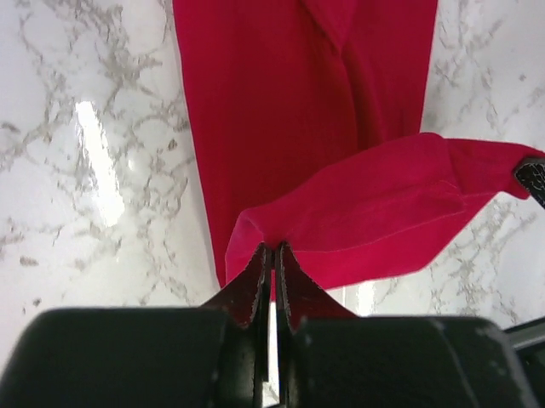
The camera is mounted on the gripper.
> What's the distance between point (x=49, y=177) and point (x=152, y=55) (m)? Return JSON.
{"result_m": 0.101}
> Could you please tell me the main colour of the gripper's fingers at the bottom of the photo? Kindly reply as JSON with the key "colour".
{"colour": "black"}
> what's the real distance point (x=396, y=241) to the red tee at (x=281, y=111)
Report lengths in m. Return JSON.
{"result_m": 0.126}
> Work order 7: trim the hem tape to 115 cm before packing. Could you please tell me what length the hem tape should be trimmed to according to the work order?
The hem tape should be trimmed to 115 cm.
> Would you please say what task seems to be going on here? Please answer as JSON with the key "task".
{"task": "folding or handling a piece of cloth"}
> Quick one: how much further out is the red tee at (x=281, y=111) than point (x=89, y=92) (m)? Return JSON.
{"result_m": 0.031}
> As seen in the photo, which lies farther from the camera: point (x=49, y=177) or point (x=396, y=241)? Return JSON.
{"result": "point (x=396, y=241)"}
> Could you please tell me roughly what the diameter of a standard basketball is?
About 24 cm
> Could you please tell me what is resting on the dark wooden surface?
The surface is actually white with a grey marble-like pattern, and a piece of fabric is resting on it.
